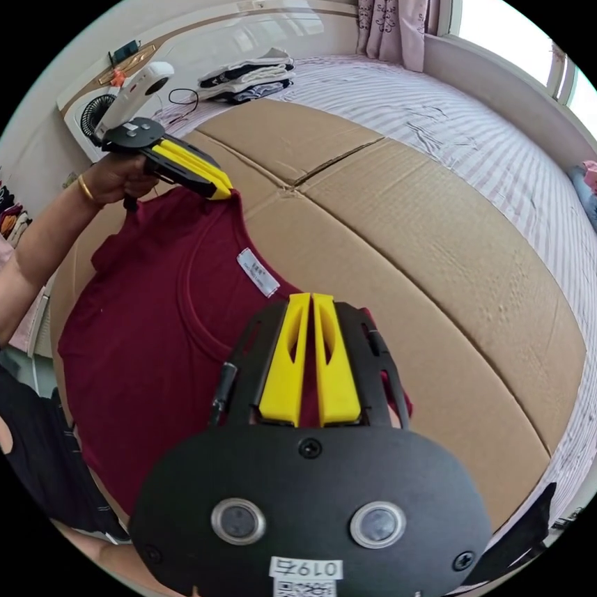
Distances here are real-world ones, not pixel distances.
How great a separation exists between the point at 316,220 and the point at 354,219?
45mm

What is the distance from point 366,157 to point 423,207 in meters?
0.12

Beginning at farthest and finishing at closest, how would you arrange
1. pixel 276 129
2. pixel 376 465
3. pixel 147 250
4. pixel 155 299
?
pixel 276 129 → pixel 147 250 → pixel 155 299 → pixel 376 465

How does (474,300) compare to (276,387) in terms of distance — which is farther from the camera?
(474,300)

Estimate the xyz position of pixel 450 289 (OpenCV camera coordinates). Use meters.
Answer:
(0.160, -0.009, 0.170)

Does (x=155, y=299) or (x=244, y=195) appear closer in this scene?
(x=155, y=299)

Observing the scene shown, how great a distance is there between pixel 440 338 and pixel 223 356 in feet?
0.68

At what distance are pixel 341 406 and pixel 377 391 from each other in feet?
0.05

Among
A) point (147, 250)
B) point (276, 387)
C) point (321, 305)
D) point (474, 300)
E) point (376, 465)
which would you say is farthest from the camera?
point (147, 250)

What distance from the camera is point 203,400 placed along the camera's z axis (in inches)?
6.32

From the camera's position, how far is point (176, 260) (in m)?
0.21

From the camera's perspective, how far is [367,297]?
0.593 ft

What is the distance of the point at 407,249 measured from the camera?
0.19 meters

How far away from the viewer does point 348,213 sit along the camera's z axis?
21.3cm

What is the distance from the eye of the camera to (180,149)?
0.555ft

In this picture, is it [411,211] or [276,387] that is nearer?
[276,387]

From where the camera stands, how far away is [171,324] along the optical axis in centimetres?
18.9

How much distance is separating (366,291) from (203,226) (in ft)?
0.69

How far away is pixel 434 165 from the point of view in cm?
22.7

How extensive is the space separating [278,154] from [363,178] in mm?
145

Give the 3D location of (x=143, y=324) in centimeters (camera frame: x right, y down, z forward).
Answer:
(-18.8, 3.1, 19.4)

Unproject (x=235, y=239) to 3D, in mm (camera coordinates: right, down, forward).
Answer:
(-72, -67, 212)

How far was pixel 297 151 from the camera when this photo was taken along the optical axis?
0.27 meters
